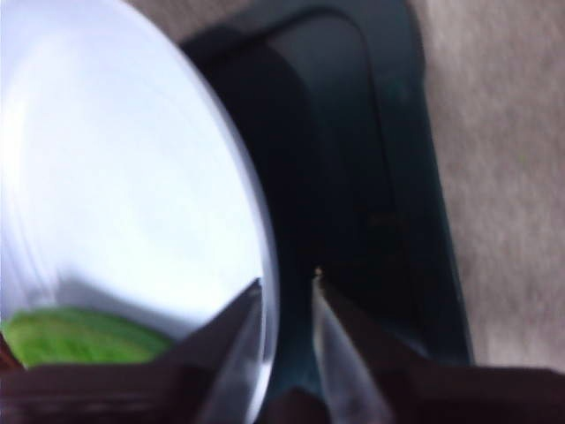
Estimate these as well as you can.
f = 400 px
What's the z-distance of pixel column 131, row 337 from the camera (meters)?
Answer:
around 0.175 meters
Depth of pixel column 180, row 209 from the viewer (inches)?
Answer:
around 6.2 inches
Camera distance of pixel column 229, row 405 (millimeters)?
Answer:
around 88 millimeters
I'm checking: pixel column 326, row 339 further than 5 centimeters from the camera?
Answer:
yes
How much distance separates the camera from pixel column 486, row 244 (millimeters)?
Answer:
around 110 millimeters
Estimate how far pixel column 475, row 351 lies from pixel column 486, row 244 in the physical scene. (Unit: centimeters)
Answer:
around 3.2 centimeters
